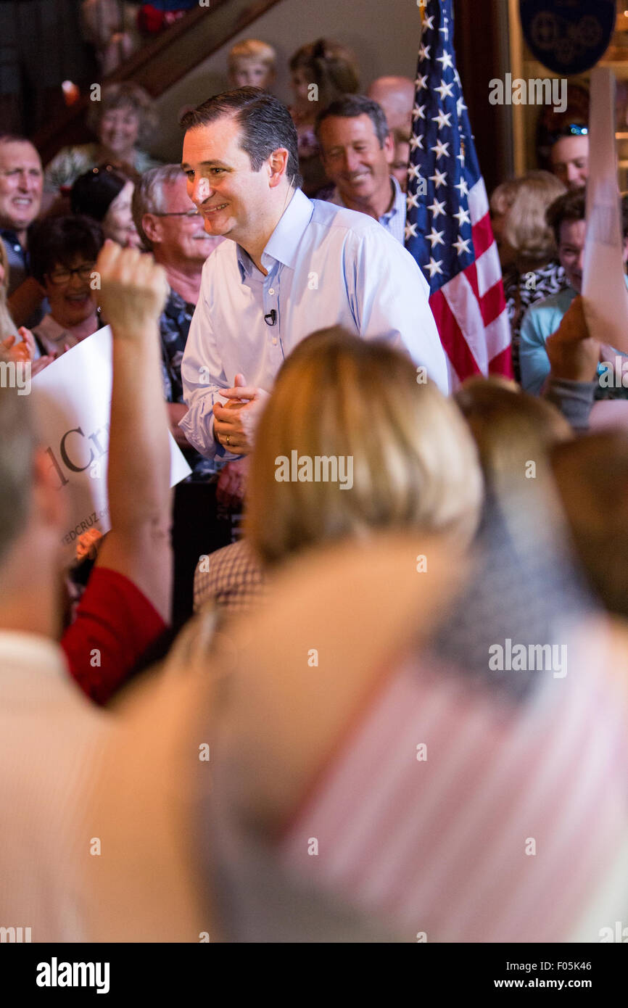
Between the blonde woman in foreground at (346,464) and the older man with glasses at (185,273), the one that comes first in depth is the blonde woman in foreground.
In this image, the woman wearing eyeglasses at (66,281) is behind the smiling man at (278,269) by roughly 0.5 meters.
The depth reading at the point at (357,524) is 1.7 meters.
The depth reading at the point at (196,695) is 1.5 meters.
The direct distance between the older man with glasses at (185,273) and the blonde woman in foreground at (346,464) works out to 1.6 meters.
